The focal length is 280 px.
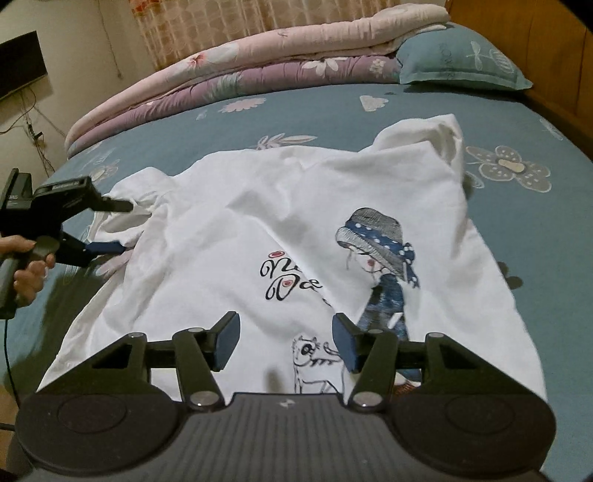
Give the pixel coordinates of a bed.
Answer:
(346, 120)

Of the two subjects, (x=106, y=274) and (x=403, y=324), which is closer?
(x=403, y=324)

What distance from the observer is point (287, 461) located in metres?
0.038

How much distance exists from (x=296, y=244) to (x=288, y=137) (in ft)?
0.962

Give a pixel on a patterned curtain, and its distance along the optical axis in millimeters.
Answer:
(222, 26), 1665 millimeters

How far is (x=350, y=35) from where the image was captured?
626 millimetres

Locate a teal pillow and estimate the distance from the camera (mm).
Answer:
(463, 62), 494 mm

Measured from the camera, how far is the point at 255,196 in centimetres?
28.4

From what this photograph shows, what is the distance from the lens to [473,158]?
325 millimetres

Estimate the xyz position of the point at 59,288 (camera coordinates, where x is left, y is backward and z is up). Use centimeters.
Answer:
(33.0, -29.1, -4.7)

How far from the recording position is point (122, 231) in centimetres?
35.3

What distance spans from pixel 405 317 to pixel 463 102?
2.074 feet

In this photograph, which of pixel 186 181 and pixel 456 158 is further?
pixel 186 181

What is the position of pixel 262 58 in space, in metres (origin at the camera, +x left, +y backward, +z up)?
(0.089, -0.724, 0.637)

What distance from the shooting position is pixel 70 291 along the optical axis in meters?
0.280

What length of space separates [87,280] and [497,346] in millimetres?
441

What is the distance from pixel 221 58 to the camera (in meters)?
0.727

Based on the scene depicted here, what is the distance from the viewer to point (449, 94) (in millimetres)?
557

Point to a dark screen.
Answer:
(20, 62)

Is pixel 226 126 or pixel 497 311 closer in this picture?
pixel 497 311

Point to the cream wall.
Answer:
(85, 55)

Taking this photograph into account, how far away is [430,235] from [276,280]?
13.3cm
